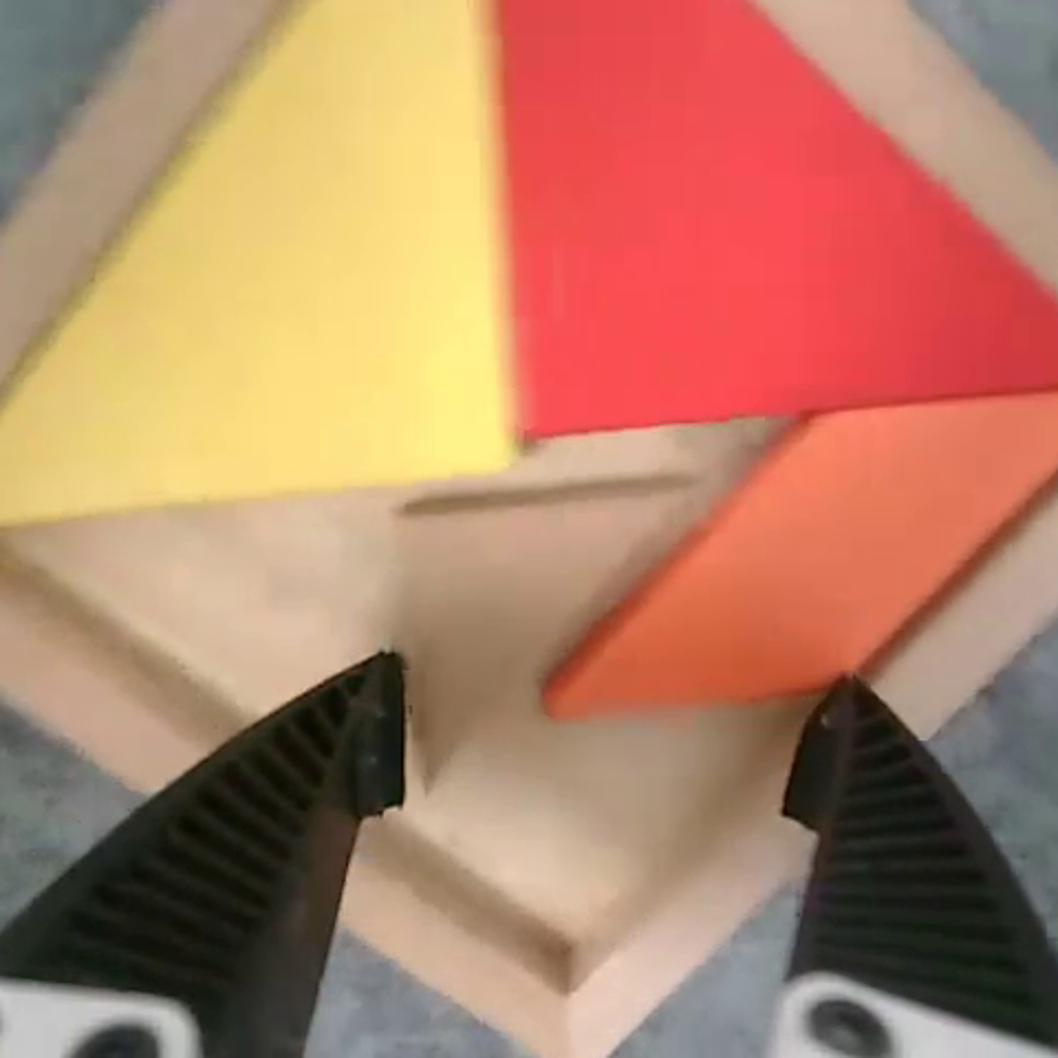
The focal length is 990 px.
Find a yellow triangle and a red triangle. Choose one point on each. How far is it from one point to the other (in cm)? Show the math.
Yellow triangle: at (287, 329), depth ≈ 11.5 cm
Red triangle: at (735, 252), depth ≈ 11.2 cm
Difference in the image plane ≈ 5.2 cm
Depth difference = 11.5 − 11.2 = 0.3 cm
Total distance = √(difference in the image plane² + depth difference²) = √(5.2² + 0.3²) = 5.2 cm
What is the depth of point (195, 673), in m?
0.130
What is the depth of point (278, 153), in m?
0.112
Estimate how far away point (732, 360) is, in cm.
11.4
